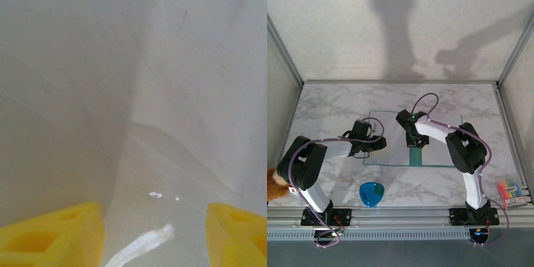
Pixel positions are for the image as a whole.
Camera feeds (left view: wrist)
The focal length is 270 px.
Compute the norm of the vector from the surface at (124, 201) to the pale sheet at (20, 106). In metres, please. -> 0.046 metres.
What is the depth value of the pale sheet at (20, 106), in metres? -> 0.079 metres.
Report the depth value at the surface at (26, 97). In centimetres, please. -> 7.9 centimetres.
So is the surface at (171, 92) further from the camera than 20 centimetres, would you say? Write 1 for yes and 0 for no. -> 0
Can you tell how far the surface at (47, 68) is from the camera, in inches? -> 3.2 inches.
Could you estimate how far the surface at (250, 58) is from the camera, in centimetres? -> 12.3 centimetres.
